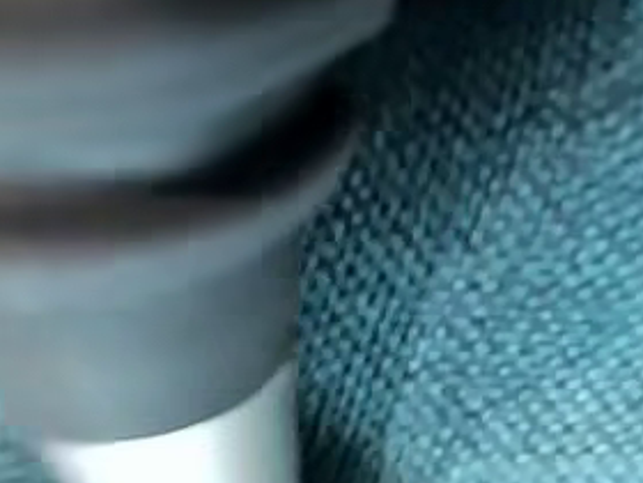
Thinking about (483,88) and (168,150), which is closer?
(168,150)

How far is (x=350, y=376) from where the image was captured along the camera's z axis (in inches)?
3.28

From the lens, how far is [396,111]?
0.081 meters

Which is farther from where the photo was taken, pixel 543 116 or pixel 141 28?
pixel 543 116

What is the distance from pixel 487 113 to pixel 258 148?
1.14 inches

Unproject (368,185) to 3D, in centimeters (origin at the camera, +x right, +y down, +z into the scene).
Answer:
(0.5, -0.6, 8.0)

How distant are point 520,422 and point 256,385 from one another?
0.032 m

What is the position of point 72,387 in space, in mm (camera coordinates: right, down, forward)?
(-24, 14, 70)

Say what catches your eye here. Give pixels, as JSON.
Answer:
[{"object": "cushion cloth", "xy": [641, 281]}]

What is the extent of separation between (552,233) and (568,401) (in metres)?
0.020

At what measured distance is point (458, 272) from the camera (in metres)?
0.080

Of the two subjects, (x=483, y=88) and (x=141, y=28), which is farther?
(x=483, y=88)

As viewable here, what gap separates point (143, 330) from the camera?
0.067 m

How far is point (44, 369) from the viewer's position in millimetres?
68

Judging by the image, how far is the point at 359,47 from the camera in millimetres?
75

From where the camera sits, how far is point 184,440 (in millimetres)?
76

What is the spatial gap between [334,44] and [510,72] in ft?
0.085

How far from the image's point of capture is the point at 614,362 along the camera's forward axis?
0.081 meters
